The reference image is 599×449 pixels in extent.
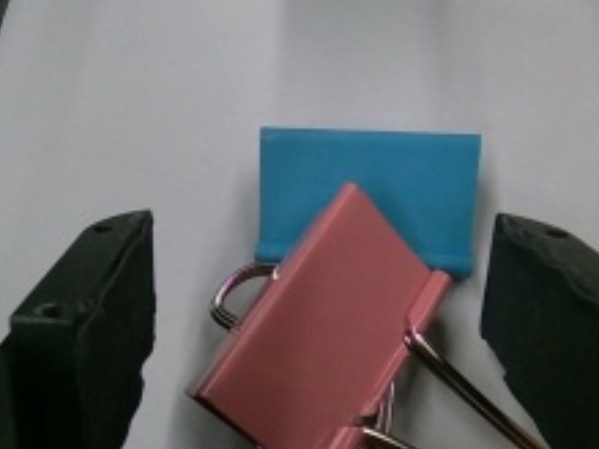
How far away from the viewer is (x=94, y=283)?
0.218 ft

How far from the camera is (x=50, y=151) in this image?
14.2 cm

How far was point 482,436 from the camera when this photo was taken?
0.108 m

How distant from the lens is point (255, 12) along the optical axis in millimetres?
156

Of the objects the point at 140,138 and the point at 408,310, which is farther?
the point at 140,138

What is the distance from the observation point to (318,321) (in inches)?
3.70

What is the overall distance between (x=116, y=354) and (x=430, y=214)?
0.215ft

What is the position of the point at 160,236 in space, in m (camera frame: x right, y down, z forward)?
(-0.031, 0.003, 0.130)

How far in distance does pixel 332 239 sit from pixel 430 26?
0.079 metres

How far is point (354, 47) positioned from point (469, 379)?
8.2 cm

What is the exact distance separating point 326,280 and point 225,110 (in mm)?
64

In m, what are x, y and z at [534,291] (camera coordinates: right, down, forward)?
(0.030, 0.009, 0.079)

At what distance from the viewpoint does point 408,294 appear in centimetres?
10.3

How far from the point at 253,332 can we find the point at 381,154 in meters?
0.043

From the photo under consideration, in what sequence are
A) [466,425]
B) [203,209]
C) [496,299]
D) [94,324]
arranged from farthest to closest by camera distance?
[203,209] → [466,425] → [496,299] → [94,324]

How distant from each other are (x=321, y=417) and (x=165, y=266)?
0.166ft

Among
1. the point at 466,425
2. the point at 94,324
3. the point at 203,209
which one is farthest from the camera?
the point at 203,209

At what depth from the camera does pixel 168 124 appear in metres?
0.143

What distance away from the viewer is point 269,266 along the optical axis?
121mm

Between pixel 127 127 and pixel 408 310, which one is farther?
pixel 127 127

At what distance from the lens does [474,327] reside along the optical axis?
115mm

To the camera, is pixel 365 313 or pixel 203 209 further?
pixel 203 209

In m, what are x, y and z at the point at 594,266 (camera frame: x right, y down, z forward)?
(0.036, 0.005, 0.075)
